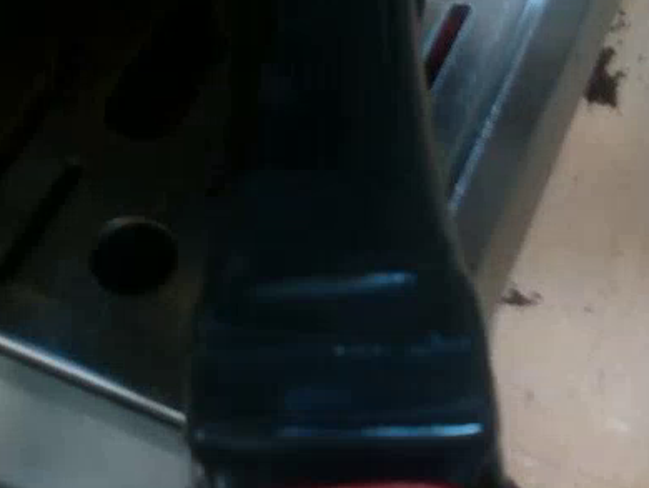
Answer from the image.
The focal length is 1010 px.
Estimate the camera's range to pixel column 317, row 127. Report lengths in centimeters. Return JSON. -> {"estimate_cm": 9.9}
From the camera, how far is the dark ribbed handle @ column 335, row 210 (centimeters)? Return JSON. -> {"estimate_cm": 9.3}
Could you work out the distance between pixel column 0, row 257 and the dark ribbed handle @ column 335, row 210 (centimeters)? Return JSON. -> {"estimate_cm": 14.0}
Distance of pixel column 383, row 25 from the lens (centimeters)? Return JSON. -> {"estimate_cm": 10.7}
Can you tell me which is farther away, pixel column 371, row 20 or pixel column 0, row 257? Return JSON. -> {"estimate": "pixel column 0, row 257"}
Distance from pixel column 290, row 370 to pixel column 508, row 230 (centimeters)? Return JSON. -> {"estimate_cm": 15.6}
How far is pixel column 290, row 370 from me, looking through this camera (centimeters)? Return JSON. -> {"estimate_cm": 8.4}
